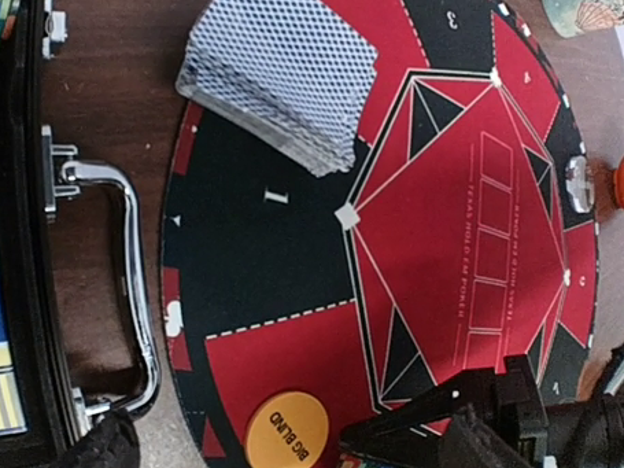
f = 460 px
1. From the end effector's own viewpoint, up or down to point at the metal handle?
Up
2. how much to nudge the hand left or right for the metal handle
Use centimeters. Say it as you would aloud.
Left by eight centimetres
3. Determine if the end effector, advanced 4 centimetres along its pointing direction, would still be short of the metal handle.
Yes
